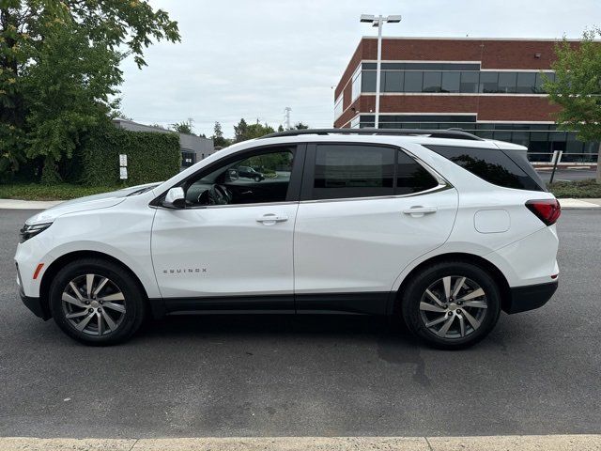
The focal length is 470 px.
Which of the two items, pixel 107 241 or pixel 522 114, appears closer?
pixel 107 241

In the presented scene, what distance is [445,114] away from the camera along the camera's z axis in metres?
42.6

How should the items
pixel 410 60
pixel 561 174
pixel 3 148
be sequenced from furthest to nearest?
1. pixel 410 60
2. pixel 561 174
3. pixel 3 148

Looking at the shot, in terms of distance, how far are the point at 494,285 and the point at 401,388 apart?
116 cm

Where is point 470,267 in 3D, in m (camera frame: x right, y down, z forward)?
(1.36, 0.33, 3.75)

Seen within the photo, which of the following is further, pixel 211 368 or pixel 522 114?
pixel 522 114

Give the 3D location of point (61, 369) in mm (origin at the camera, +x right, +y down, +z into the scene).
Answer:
(-1841, 1110, 3611)

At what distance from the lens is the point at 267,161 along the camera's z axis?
13.1ft

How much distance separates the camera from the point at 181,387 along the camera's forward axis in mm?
3350

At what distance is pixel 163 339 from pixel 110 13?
21.0 metres

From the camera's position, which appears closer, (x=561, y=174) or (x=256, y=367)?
(x=256, y=367)

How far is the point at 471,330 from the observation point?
387 centimetres

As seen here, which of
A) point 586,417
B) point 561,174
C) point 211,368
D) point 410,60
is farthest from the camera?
point 410,60

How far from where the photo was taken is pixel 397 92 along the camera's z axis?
4197 cm

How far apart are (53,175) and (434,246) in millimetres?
20668

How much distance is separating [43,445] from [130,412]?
0.55 meters

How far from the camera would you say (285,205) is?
3797 mm

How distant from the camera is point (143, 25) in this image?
2119 centimetres

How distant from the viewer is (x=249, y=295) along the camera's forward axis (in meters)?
3.81

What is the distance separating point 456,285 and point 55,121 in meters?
18.8

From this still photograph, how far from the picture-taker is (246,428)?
2.84m

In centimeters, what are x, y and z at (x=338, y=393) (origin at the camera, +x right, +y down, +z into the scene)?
(27, 117, 327)

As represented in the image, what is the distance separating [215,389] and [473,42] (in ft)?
147
